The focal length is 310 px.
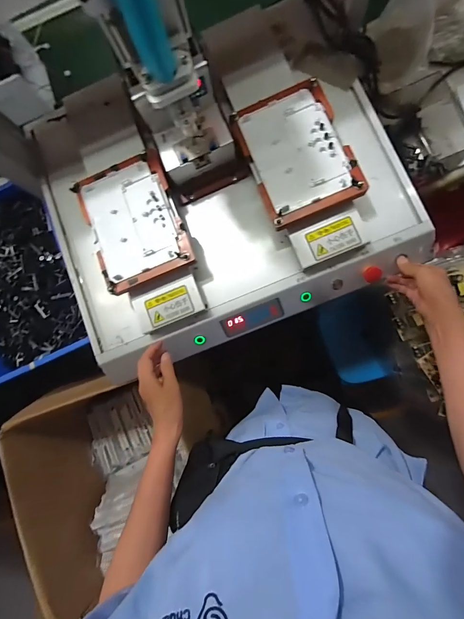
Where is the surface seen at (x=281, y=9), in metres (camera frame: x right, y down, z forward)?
(0.097, -0.590, 0.604)

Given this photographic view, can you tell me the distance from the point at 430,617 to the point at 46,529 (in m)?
0.785

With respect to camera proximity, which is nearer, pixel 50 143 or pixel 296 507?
pixel 296 507

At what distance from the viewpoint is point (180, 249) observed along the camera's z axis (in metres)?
0.522

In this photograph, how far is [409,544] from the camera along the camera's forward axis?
202mm

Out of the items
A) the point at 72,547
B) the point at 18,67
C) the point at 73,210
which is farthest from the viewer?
the point at 18,67

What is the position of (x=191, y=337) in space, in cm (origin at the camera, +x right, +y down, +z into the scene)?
(-7.6, 5.2, 57.7)

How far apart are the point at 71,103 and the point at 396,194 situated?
2.103 feet

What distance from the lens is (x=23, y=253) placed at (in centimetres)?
70.4

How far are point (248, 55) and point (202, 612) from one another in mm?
767

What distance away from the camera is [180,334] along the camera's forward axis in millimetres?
570

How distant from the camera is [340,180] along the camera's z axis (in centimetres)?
49.0

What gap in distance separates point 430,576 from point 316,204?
453 mm

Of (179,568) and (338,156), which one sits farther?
(338,156)

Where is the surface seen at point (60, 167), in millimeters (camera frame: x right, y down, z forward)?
(-369, -305, 666)

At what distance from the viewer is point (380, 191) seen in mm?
542

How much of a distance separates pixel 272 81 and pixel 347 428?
613 mm

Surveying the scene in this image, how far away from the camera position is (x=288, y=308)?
575 mm

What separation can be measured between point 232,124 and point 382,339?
703 mm

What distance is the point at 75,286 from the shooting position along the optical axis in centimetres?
60.5

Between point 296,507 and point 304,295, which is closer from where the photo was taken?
point 296,507

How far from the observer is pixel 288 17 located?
59.7cm

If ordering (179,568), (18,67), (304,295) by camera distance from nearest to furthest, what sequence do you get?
(179,568)
(304,295)
(18,67)
